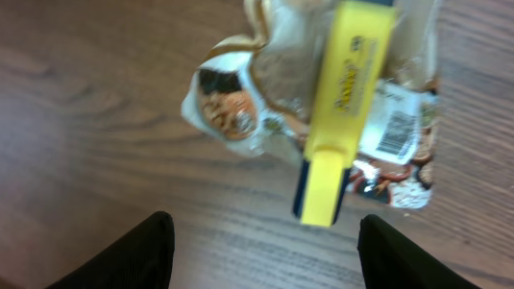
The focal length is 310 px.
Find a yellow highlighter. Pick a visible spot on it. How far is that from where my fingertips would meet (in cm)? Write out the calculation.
Where the fingertips would meet: at (268, 229), depth ≈ 9.5 cm
Yellow highlighter: at (364, 16), depth ≈ 13.4 cm
Forward = object depth - fingertip depth = 13.4 - 9.5 = 3.9 cm
Right of the fingertips ≈ 4.1 cm
Down from the fingertips ≈ -7.7 cm
Straight-line distance = √(forward² + right² + down²) = √(3.9² + 4.1² + (-7.7)²) = 9.6 cm
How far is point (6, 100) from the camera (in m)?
0.247
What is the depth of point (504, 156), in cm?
16.6
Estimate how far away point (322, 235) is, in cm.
19.2
